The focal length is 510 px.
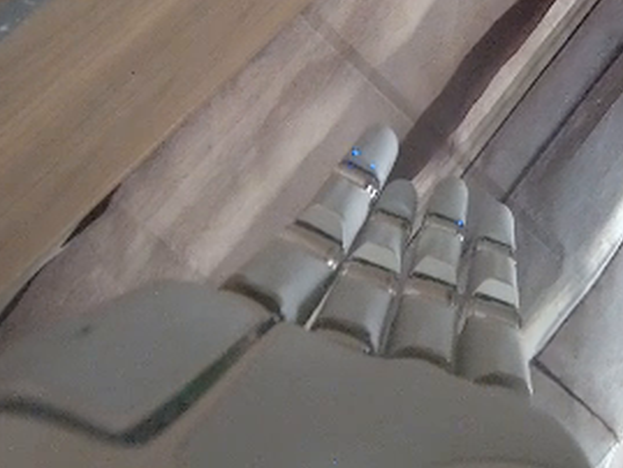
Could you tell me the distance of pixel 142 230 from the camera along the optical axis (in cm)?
53.3

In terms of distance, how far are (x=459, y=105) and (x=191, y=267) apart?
0.295 m

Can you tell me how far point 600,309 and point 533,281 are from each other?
78 mm

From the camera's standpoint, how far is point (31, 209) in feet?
1.433

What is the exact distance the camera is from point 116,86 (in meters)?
0.385

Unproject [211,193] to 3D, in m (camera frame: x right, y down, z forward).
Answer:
(-0.085, -0.035, 0.527)

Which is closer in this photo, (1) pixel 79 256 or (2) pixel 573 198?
(2) pixel 573 198

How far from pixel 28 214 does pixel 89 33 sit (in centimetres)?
17.0

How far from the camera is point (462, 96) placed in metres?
0.504

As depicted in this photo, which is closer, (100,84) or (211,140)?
(100,84)

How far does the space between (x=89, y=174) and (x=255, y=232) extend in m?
0.136

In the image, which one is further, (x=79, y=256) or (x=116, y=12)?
(x=79, y=256)

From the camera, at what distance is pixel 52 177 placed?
1.379 ft

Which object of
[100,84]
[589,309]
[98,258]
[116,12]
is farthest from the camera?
[98,258]

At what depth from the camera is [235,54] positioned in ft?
1.574

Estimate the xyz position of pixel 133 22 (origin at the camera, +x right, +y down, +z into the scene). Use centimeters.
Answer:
(-9.6, -11.3, 33.8)

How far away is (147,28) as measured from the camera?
354 millimetres

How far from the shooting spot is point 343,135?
0.517m

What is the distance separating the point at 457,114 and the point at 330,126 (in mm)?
127

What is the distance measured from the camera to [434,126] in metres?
0.508

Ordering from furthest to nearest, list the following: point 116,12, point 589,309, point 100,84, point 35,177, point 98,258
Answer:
point 98,258, point 589,309, point 35,177, point 100,84, point 116,12

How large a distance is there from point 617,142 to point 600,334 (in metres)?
0.186

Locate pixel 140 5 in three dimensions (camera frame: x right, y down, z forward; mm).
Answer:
(-90, -118, 329)
